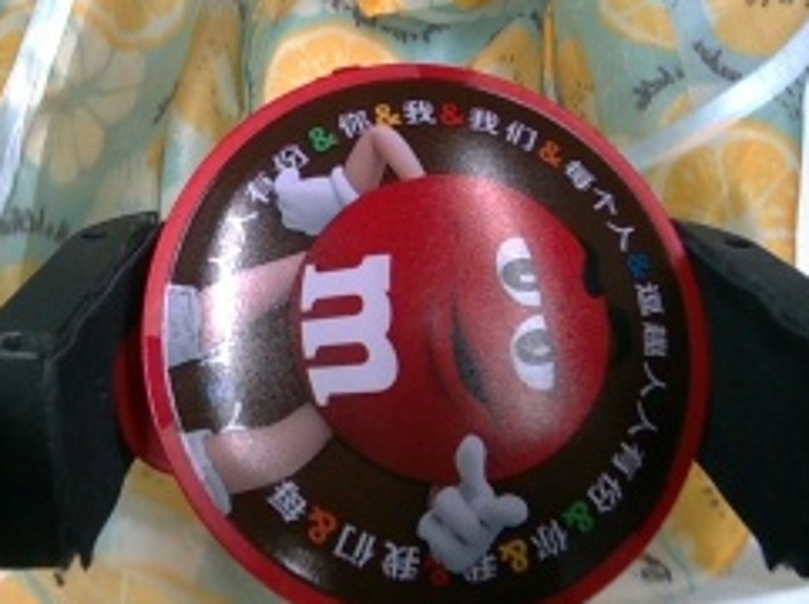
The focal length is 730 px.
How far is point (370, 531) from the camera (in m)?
0.076
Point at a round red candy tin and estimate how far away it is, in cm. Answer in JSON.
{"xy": [427, 343], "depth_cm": 8.0}
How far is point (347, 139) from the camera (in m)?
0.083
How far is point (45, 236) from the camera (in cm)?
16.5
